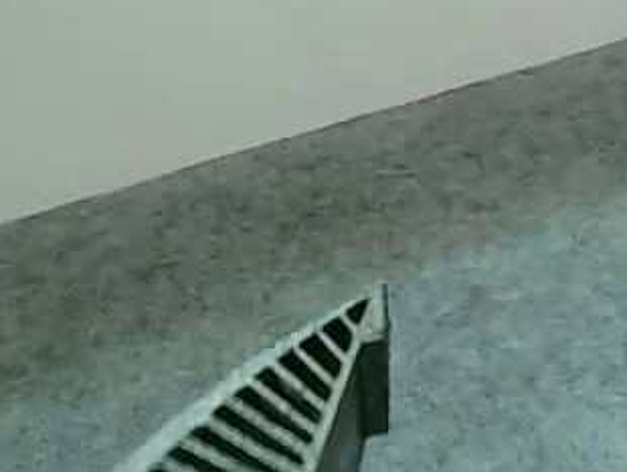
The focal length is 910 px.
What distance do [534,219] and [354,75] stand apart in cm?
11.8

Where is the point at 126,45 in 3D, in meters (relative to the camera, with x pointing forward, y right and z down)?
(0.387, -0.077, -0.079)

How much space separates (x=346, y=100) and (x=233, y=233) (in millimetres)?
97

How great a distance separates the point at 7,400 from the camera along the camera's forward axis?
0.33 metres

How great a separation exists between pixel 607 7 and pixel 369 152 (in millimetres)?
162

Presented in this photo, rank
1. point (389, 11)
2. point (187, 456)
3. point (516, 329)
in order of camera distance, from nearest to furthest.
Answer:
1. point (187, 456)
2. point (516, 329)
3. point (389, 11)

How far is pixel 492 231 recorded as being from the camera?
1.215ft

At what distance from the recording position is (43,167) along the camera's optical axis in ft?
1.33

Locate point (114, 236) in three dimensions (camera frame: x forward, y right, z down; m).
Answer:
(0.395, -0.082, -0.001)

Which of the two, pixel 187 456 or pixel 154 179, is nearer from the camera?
pixel 187 456

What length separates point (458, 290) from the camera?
346mm

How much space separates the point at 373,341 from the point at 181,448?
0.097 feet

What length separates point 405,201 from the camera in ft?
1.29

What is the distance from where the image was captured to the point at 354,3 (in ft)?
1.35

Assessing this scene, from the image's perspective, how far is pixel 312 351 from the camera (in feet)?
0.39

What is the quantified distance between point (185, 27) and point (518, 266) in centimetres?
17.1

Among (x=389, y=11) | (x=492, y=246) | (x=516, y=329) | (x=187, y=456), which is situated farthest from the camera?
(x=389, y=11)

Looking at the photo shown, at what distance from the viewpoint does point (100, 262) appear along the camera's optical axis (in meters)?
0.38

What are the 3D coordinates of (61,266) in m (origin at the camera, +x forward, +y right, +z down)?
(0.383, -0.099, 0.011)

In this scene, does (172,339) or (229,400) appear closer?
(229,400)

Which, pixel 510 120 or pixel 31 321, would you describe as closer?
pixel 31 321

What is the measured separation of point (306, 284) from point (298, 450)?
255 mm

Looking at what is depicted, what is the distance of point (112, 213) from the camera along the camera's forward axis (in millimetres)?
407
